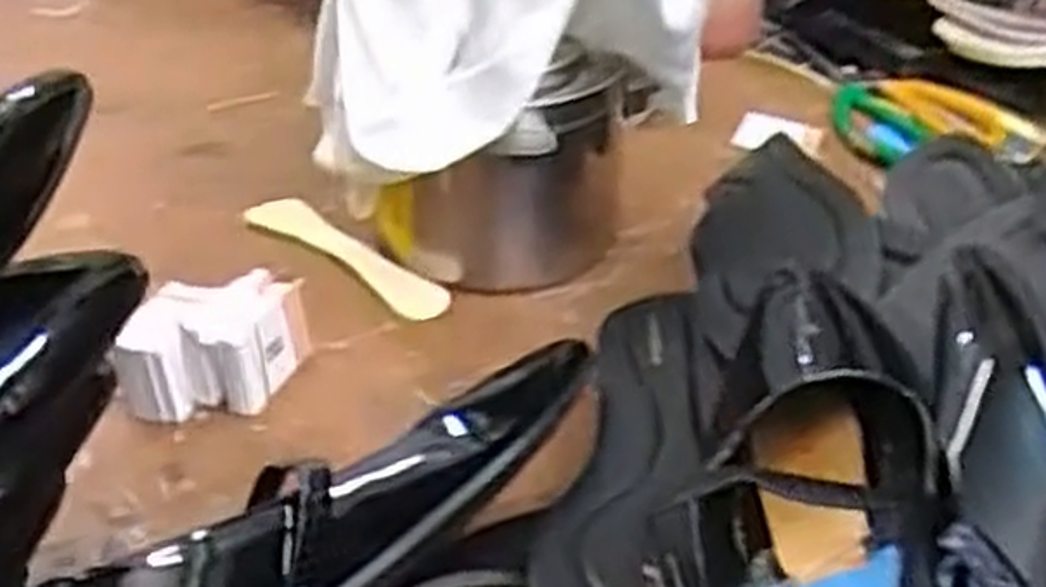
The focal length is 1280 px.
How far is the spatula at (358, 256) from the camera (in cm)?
68.7
